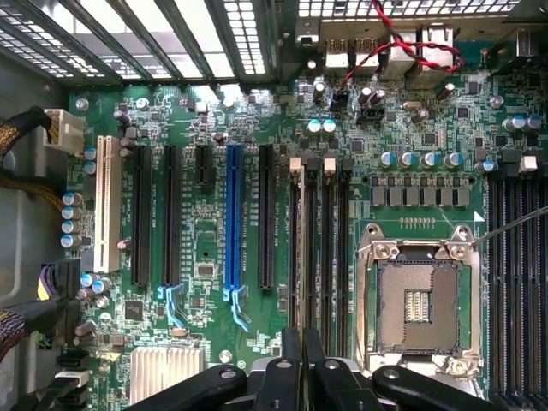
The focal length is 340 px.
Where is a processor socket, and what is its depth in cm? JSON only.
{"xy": [417, 300], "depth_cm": 21.1}
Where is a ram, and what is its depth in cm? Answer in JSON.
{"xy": [305, 249], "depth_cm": 21.5}
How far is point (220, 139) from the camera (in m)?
0.221
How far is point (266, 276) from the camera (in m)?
0.212
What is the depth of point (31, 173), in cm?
20.6
